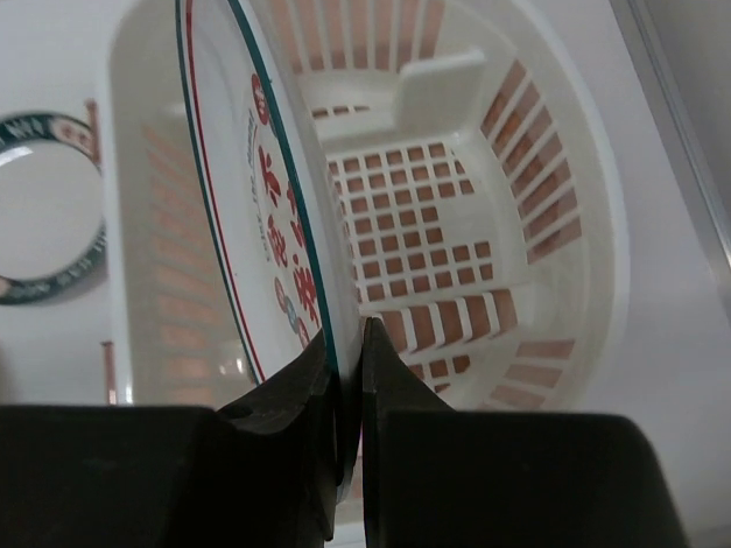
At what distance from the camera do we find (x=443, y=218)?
44.3cm

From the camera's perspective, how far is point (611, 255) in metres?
0.279

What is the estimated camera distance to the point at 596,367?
0.265 m

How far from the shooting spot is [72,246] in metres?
0.460

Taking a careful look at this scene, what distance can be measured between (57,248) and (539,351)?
46.3 centimetres

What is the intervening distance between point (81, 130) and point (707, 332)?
25.61 inches

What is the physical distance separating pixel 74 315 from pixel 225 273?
0.287m

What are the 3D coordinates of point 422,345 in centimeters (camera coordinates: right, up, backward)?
(4.8, -6.0, -38.4)

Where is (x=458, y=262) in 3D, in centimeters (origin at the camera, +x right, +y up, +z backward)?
(8.9, 1.1, -43.4)

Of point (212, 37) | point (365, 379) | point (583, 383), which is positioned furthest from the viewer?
point (583, 383)

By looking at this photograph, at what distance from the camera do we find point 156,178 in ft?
1.129

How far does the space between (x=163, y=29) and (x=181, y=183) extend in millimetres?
117

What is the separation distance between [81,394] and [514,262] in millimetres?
425

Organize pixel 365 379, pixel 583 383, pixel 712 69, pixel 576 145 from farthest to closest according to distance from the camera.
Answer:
pixel 712 69 → pixel 576 145 → pixel 583 383 → pixel 365 379

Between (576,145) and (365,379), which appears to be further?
(576,145)

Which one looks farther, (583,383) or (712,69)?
(712,69)

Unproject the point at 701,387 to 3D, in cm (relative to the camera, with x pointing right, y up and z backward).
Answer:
(31.2, -10.6, -41.6)

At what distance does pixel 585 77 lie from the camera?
47.9 cm

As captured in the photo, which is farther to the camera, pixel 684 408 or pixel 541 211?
pixel 684 408

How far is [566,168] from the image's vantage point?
0.326m

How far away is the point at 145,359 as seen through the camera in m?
0.286

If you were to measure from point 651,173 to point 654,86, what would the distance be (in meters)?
0.110

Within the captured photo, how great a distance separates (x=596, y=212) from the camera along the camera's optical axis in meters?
0.296
